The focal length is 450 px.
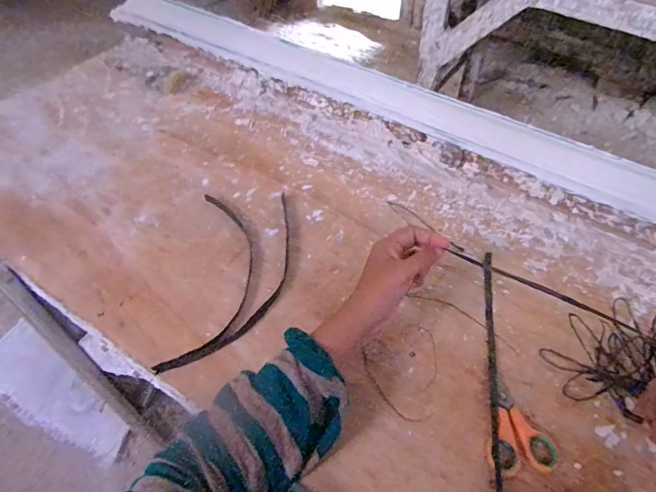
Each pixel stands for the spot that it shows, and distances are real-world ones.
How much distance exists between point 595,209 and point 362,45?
2.240m

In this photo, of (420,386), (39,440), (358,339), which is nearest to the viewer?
(358,339)

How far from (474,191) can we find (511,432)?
34.2 cm

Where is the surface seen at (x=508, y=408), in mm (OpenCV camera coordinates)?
(182, 164, 452)

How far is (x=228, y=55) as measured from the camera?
82.6cm

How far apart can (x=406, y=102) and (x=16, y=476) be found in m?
1.335

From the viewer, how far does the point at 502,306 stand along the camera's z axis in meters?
0.539

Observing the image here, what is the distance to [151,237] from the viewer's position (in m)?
0.610

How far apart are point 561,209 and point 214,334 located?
0.495 meters

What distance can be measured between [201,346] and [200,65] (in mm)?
604

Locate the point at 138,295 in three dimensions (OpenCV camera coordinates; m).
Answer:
(-0.225, 0.059, 0.550)

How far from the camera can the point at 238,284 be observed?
554mm

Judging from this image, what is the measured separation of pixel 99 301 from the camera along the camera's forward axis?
542 millimetres

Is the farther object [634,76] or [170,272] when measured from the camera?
[634,76]

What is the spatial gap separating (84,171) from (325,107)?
0.390m

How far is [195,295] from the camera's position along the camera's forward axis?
21.58 inches

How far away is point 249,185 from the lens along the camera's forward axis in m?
0.669

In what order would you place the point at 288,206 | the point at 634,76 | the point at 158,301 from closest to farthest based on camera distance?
the point at 158,301 < the point at 288,206 < the point at 634,76

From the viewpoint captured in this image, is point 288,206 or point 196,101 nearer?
point 288,206

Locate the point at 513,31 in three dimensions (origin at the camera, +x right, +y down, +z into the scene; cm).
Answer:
(100.3, -115.6, 242.2)

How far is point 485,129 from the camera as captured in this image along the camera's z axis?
66.8cm

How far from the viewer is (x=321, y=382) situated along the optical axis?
0.409 meters

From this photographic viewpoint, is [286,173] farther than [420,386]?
Yes
